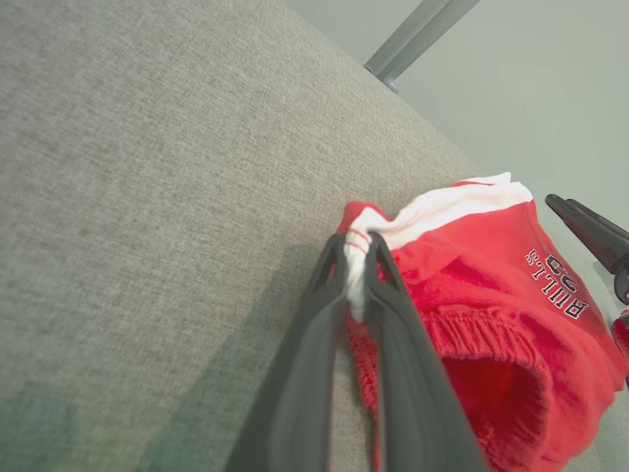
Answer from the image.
The z-distance from the camera to the spot at column 250, row 141 is 5.6 inches.
The z-distance from the camera to the garment near column 496, row 295 is 4.8 inches.
The z-distance from the camera to the spot at column 101, row 78 is 4.5 inches.
